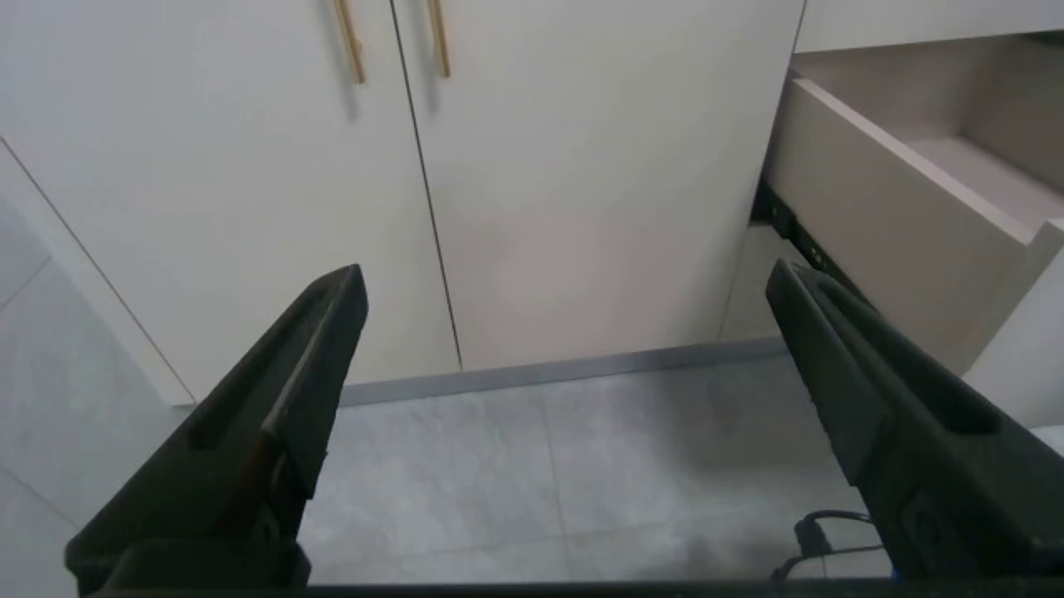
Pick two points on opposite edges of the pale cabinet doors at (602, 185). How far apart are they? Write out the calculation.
True span ≈ 40.3 cm
Opposite edges: (429, 185), (753, 185)
Span in pixels = 753 - 429 = 324 px
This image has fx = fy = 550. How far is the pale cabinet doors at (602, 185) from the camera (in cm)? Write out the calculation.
Depth = focal length * true span / span in pixels = 550 * 40.3 / 324 = 68.4 cm
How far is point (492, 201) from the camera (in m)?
0.652
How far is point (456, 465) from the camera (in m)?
0.874
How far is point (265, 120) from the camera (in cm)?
54.8
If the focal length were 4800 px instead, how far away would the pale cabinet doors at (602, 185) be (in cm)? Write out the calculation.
Depth = focal length * true span / span in pixels = 4800 * 40.3 / 324 = 597.0 cm
